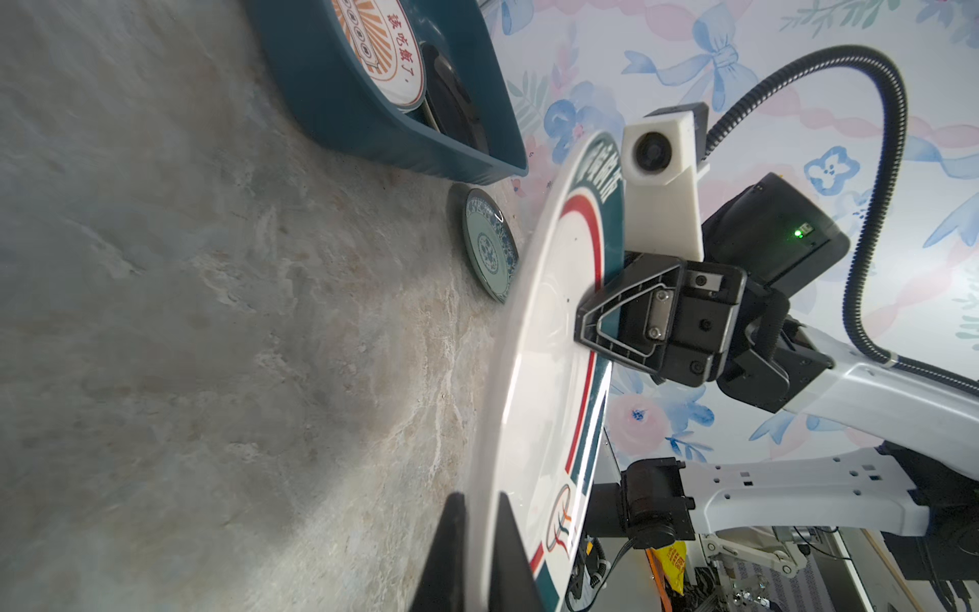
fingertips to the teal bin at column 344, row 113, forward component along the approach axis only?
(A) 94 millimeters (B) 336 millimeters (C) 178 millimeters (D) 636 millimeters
(C)

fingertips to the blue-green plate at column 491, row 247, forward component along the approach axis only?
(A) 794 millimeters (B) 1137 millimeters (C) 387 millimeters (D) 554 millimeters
(C)

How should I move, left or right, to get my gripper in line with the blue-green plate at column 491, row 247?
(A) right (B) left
(A)

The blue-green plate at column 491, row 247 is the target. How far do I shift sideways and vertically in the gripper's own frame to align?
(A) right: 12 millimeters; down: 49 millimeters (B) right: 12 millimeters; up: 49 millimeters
(A)

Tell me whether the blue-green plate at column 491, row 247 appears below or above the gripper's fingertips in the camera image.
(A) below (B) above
(B)

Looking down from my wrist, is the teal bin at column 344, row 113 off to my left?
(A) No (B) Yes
(B)

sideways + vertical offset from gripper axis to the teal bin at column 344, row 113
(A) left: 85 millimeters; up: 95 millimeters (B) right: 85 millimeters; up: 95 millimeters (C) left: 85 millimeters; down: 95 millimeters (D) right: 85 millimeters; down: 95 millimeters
(A)

